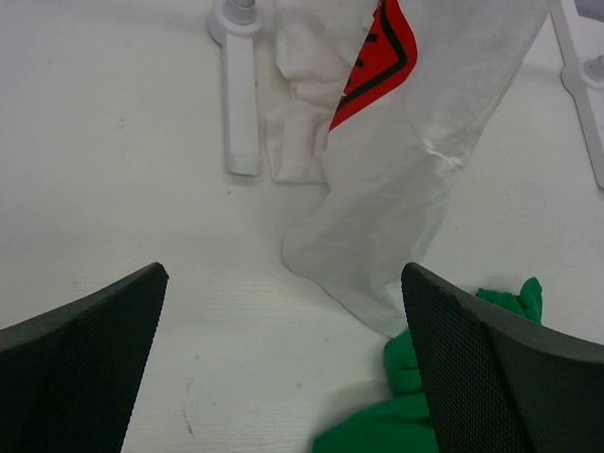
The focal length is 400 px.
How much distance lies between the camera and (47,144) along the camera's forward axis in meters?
0.35

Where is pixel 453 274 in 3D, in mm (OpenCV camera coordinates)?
(165, 53, 429)

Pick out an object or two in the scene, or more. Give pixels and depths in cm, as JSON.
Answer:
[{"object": "green t-shirt", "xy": [415, 414], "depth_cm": 31.5}, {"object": "white shirt", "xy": [405, 182], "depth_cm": 23.4}]

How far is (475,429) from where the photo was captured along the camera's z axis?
0.298ft

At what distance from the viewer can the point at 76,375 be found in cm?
8.8

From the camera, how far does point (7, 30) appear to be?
372 millimetres

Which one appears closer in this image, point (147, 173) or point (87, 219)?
point (87, 219)

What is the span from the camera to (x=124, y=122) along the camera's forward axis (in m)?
0.38

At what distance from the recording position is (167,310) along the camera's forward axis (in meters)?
0.34

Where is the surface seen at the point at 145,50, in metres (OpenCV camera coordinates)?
(-0.163, -0.183, 0.406)

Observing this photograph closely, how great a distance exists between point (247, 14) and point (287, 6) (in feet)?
0.16

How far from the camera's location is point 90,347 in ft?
0.31

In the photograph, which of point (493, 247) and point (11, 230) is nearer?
point (11, 230)

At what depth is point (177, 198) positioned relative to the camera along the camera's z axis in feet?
1.21

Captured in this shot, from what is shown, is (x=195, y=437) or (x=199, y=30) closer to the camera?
(x=195, y=437)

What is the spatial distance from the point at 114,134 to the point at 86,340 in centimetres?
32.7

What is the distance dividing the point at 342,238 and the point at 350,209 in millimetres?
41

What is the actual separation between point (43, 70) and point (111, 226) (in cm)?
17.0
